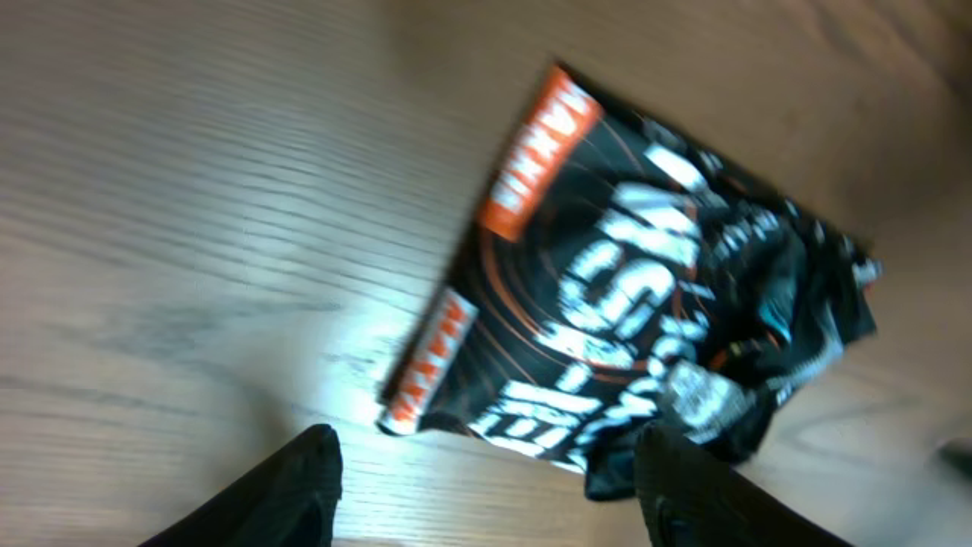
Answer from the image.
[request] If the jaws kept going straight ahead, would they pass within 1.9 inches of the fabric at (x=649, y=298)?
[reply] No.
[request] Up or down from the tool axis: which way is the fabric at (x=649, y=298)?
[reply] Down.
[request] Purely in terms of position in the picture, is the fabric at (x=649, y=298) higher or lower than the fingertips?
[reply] Higher.
